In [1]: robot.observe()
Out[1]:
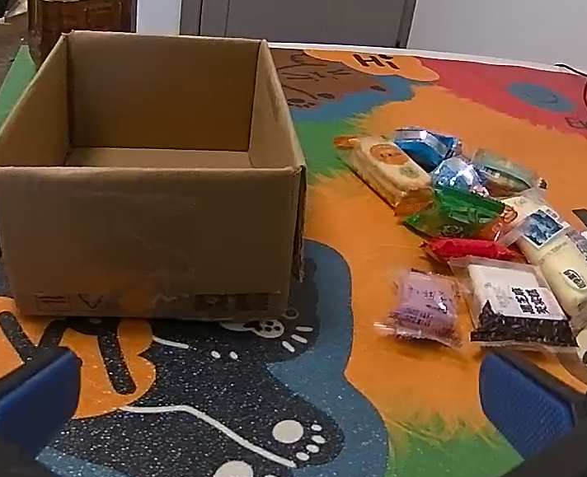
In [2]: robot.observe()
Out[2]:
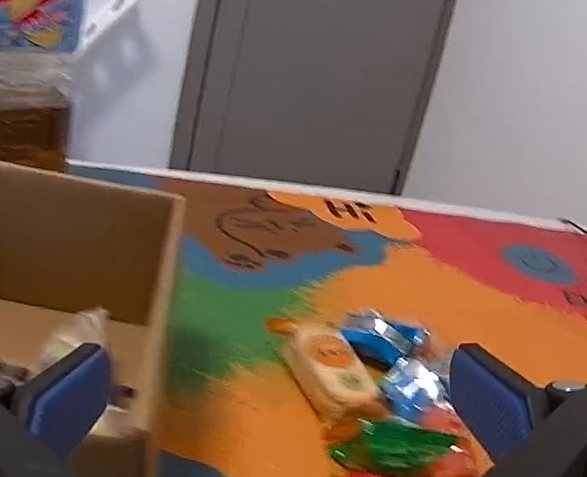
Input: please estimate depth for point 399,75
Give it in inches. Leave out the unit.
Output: 82.5
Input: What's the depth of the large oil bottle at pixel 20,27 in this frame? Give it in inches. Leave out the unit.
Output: 17.0
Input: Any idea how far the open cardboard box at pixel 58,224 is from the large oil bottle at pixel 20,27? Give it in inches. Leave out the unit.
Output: 7.6
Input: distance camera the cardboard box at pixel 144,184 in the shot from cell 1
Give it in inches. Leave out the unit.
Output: 10.7
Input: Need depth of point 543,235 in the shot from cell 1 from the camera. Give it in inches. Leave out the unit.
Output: 16.2
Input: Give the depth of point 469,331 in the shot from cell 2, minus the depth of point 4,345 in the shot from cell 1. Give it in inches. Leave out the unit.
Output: 7.3
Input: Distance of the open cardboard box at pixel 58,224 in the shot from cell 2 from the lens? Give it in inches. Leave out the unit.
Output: 13.9
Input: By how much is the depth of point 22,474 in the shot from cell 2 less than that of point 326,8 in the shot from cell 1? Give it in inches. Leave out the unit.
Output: 81.2
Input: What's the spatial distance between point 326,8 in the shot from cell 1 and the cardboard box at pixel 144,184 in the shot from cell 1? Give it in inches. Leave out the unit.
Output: 80.3
